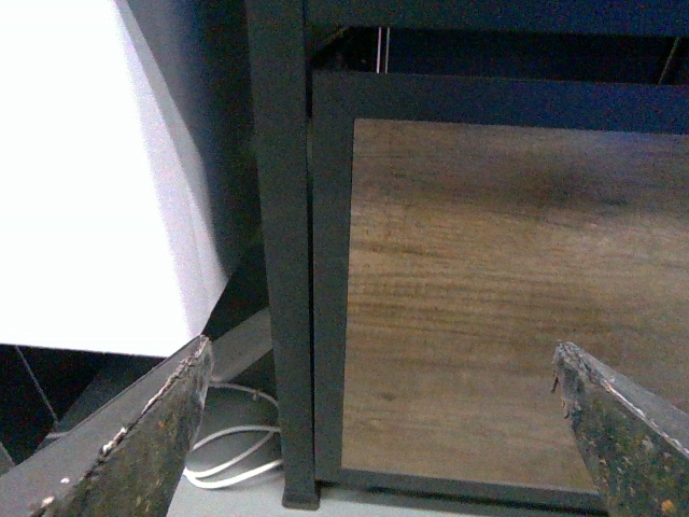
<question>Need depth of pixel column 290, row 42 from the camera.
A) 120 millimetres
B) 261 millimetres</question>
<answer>B</answer>
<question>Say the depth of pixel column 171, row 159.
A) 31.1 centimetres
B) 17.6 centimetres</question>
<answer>A</answer>
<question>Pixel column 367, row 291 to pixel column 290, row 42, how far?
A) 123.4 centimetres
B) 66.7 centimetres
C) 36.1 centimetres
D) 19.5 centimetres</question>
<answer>D</answer>
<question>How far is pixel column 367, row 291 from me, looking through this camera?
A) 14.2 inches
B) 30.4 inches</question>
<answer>A</answer>
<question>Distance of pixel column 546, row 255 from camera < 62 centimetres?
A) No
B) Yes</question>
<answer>B</answer>
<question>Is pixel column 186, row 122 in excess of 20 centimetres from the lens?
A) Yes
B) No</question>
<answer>A</answer>
